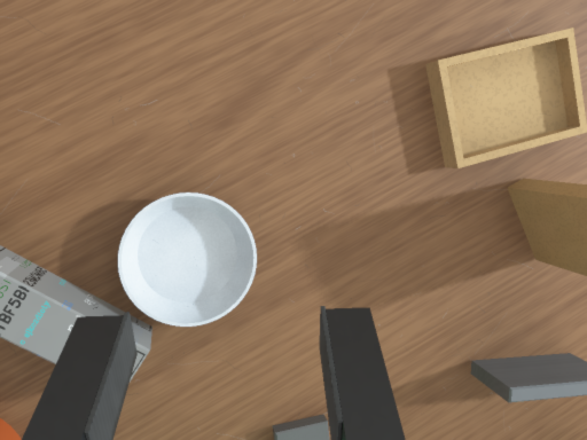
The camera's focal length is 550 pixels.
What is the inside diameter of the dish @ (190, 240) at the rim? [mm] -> approximately 54 mm
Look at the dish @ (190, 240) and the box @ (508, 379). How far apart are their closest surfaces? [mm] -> approximately 125 mm
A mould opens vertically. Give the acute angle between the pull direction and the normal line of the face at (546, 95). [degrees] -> approximately 0°
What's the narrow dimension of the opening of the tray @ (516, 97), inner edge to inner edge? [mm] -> approximately 42 mm
